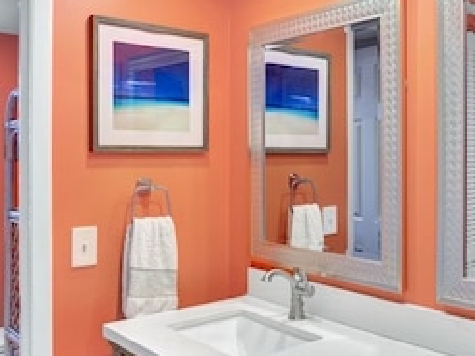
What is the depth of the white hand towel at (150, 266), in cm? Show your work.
Endpoints: (148, 215), (148, 315)
Real size ≈ 36.1 cm
Size in pixels = 315 − 215 = 100 px
Focal length ≈ 590 px
Depth = focal length × real size / size in pixels = 590 × 36.1 / 100 = 213.0 cm
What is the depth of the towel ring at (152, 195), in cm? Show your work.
Endpoints: (131, 205), (172, 205)
Real size ≈ 15.5 cm
Size in pixels = 172 − 131 = 41 px
Depth = focal length × real size / size in pixels = 590 × 15.5 / 41 = 223.0 cm
